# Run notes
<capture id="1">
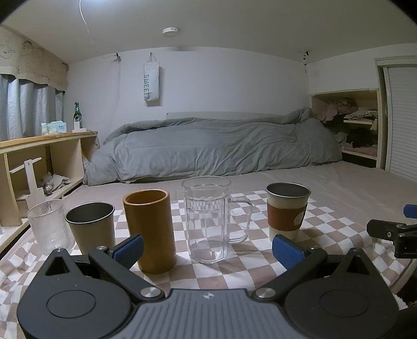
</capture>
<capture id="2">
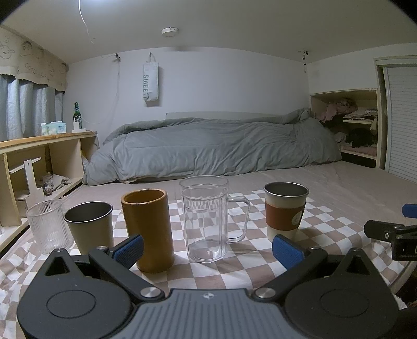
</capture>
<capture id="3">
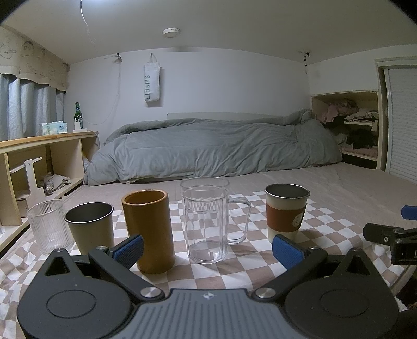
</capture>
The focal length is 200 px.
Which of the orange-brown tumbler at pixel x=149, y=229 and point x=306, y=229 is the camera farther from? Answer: point x=306, y=229
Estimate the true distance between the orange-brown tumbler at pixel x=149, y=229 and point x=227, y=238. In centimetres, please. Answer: 13.3 cm
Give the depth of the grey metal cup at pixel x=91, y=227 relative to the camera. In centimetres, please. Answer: 23.3 cm
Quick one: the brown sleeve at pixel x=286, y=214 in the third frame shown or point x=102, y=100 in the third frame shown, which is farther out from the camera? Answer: point x=102, y=100 in the third frame shown
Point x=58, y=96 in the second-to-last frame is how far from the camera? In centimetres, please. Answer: 108.6 cm
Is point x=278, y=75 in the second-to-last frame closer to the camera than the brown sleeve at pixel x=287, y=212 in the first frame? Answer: nope
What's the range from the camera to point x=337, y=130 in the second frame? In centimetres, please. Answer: 150.2 cm
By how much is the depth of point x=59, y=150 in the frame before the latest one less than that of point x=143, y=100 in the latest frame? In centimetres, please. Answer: 36.2 cm
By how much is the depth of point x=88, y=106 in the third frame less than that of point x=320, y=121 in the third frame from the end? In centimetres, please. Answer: 28.9 cm
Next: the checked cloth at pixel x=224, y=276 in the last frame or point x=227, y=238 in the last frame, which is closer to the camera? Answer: the checked cloth at pixel x=224, y=276 in the last frame
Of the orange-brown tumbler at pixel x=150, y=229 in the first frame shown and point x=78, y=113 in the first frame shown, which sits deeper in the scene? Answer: point x=78, y=113 in the first frame shown
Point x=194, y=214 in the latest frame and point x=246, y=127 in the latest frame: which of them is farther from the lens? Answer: point x=246, y=127 in the latest frame
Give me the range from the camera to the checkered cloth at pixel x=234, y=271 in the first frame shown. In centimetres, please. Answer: 28.3 cm
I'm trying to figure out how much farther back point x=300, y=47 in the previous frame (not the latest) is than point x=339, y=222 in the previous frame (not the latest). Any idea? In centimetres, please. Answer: 73.7 cm
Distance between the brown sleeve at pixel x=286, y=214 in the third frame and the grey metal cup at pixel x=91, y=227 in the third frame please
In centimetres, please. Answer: 30.4 cm
